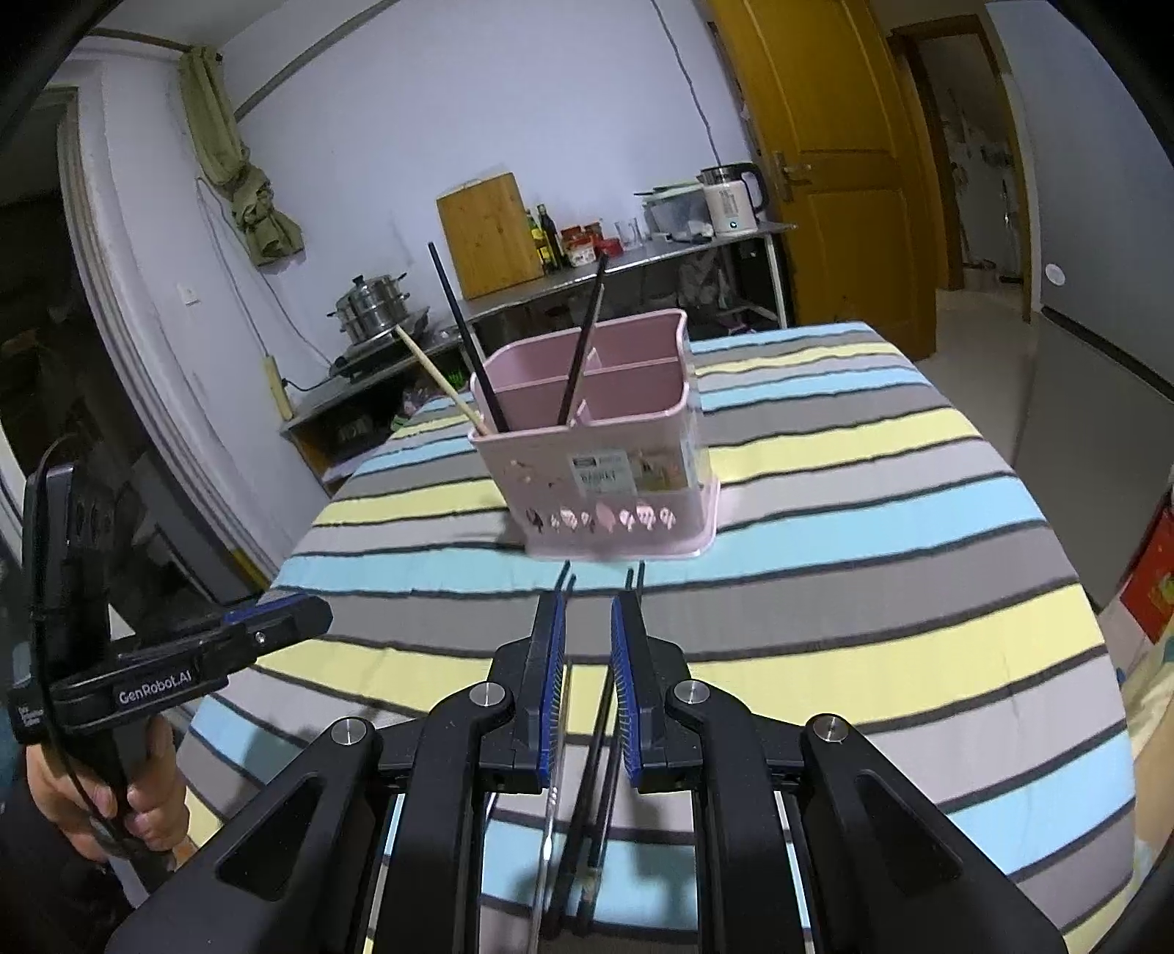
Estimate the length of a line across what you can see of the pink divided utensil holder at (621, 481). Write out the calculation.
Physical span ≈ 17.0 cm
Opposite edges: (568, 330), (613, 559)
Span in the image = sqrt((613 - 568)^2 + (559 - 330)^2) = 233 px
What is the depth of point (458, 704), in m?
0.073
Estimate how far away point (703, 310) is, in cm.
156.8
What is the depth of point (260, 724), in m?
0.274
